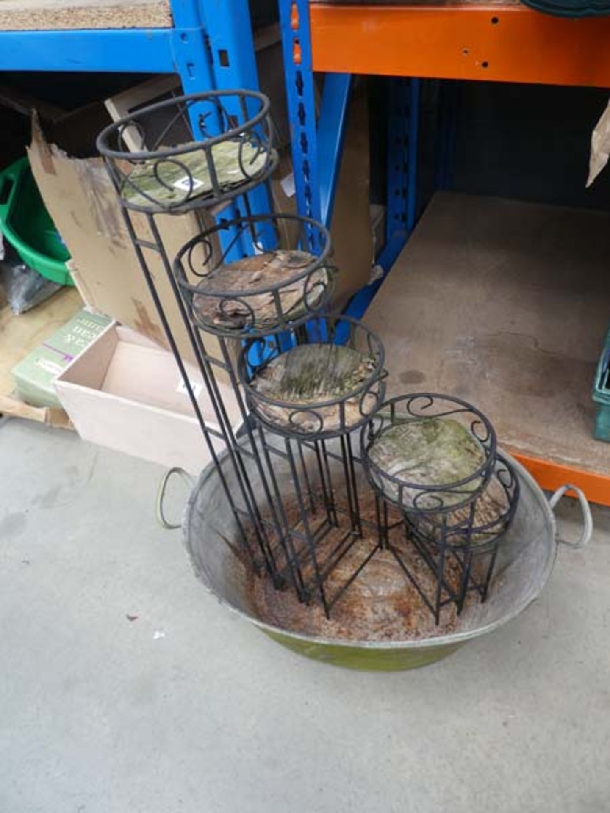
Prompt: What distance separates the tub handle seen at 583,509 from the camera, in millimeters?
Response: approximately 1210 mm

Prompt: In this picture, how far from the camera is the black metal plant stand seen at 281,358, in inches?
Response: approximately 47.5 in

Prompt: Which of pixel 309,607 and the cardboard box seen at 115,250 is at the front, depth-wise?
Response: pixel 309,607

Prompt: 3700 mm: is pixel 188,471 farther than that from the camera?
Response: no

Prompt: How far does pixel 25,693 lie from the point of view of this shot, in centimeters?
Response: approximately 140.0 cm

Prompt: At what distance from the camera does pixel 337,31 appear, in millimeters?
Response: approximately 1124 mm

